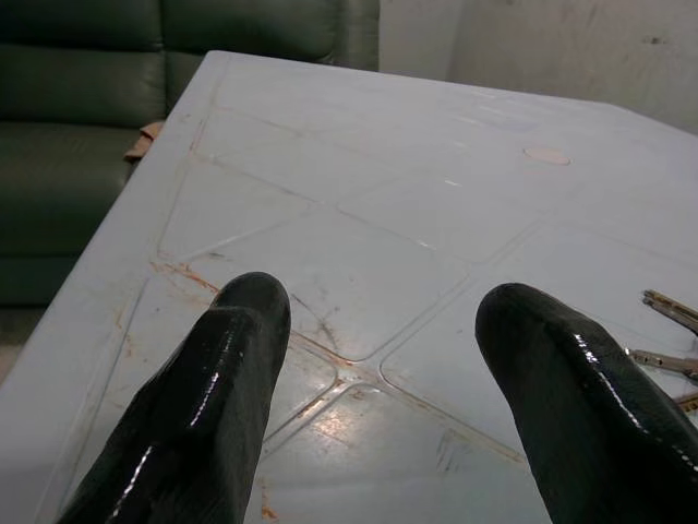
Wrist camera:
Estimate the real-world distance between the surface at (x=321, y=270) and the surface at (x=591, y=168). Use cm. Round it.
37 centimetres
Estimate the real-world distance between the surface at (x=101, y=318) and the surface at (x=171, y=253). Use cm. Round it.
6 centimetres
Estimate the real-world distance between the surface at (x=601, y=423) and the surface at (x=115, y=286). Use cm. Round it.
20 centimetres
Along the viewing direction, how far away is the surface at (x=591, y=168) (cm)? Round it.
47 centimetres
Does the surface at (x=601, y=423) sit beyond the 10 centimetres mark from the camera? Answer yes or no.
no
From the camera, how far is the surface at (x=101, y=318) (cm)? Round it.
19 centimetres
